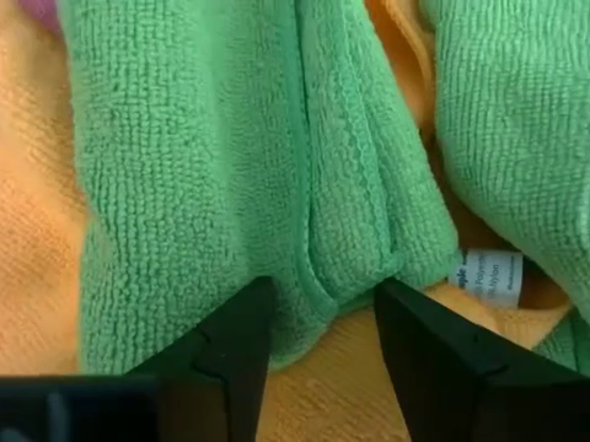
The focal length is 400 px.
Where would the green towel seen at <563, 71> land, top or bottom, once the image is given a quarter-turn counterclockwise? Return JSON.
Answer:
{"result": "top"}
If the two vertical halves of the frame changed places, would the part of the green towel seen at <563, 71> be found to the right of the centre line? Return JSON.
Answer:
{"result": "no"}
